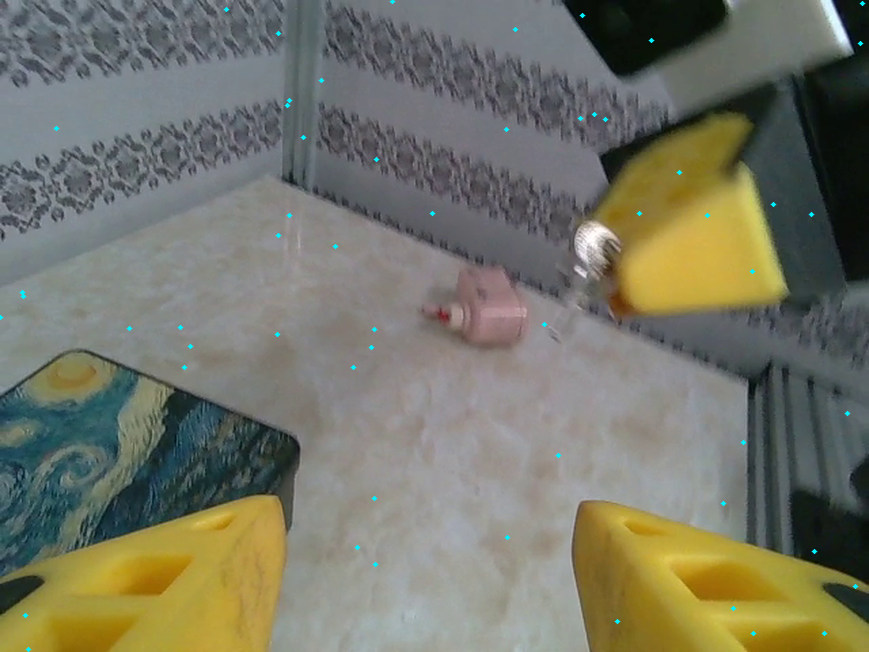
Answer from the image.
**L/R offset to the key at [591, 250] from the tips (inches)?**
Right by 1.6 inches.

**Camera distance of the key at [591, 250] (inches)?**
5.2 inches.

